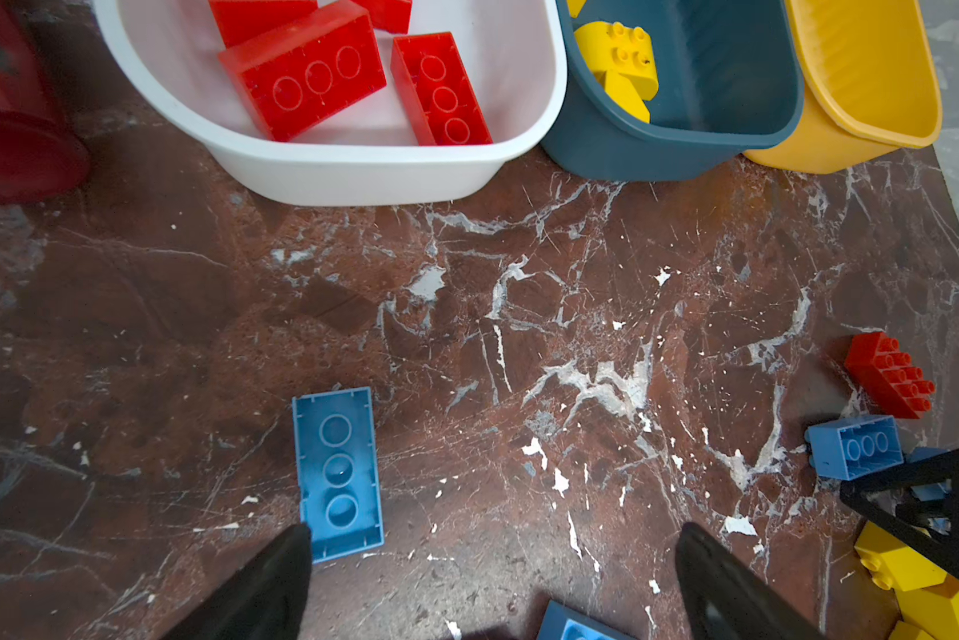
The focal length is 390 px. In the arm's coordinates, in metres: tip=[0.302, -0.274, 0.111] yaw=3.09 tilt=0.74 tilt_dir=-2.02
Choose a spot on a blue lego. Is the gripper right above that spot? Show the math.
Blue lego: at (338, 468)
Where the gripper would land: (419, 483)
Error right in the image ≈ -0.037 m
Error up in the image ≈ 0.009 m
Image right, in the arm's axes = (cos(yaw), sin(yaw)) = (cos(3.09), sin(3.09)) = (-0.999, 0.052)
Image up, in the arm's axes = (-sin(yaw), cos(yaw)) = (-0.052, -0.999)
Move = error right × image right + error up × image up = -0.037 × (-0.999, 0.052) + 0.009 × (-0.052, -0.999) = (0.036, -0.011) m
New position = tip + move = (0.302, -0.274) + (0.036, -0.011) = (0.338, -0.285) m
Length of the move = √(0.036² + (-0.011)²) = 0.038 m
Lined up (within 0.02 m)? 0.038 ≥ 0.02, so no
